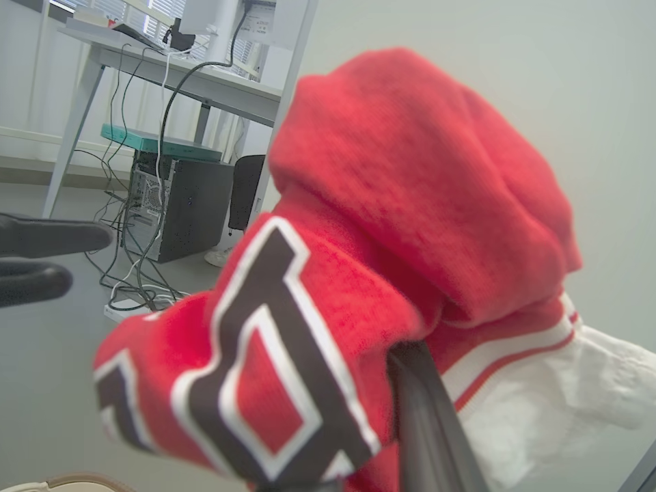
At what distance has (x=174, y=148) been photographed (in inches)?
53.98

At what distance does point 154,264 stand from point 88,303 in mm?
393

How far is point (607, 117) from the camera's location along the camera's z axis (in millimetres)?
506

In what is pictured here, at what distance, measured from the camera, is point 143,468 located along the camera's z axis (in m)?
0.639

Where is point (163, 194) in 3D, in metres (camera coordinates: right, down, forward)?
(-0.617, -0.194, 1.335)

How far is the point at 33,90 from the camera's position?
2.216 meters

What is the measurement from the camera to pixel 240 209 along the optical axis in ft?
5.159

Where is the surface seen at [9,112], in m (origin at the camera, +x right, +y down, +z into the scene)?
(-1.943, -0.817, 2.166)

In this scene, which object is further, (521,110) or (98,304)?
(98,304)

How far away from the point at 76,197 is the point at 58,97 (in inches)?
34.00

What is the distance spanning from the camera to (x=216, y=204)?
1758mm

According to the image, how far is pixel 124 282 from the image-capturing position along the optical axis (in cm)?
122.5

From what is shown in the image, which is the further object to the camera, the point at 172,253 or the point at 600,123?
the point at 172,253

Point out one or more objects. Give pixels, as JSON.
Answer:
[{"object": "garment", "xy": [410, 199]}]

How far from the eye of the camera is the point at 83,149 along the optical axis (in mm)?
2175

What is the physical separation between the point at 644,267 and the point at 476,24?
525 mm

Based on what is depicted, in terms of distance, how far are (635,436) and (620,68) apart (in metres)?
0.632

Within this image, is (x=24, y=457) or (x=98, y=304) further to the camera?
(x=98, y=304)
